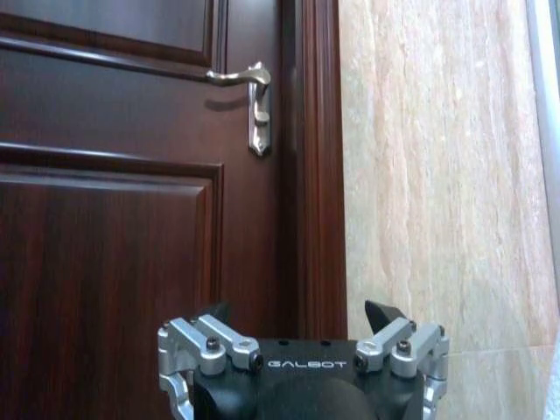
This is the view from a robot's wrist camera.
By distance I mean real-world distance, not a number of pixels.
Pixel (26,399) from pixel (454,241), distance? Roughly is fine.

73 cm

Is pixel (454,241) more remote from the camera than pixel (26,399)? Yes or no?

yes

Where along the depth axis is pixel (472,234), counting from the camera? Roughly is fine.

54 cm

